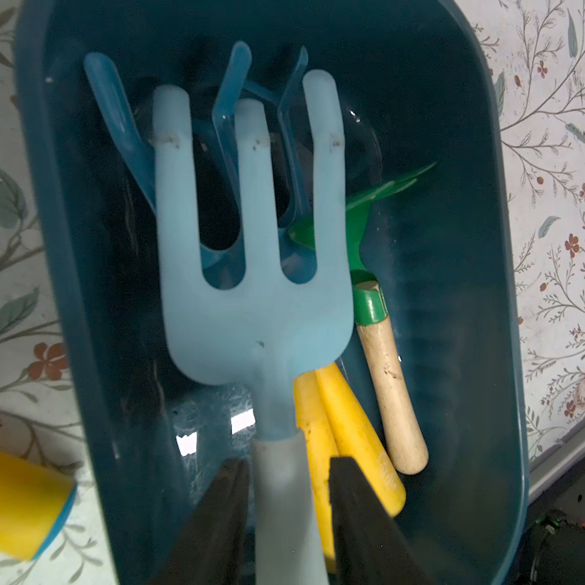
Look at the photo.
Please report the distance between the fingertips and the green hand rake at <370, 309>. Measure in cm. Right now, the green hand rake at <370, 309> is 8.5 cm from the gripper tips.
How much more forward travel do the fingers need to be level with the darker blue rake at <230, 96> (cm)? Moving straight along its axis, the tool tip reaches the level of the darker blue rake at <230, 96> after 6.3 cm.
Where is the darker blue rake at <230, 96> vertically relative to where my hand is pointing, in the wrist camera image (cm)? Relative to where the jaws point in the wrist view, the darker blue rake at <230, 96> is 9.3 cm up.
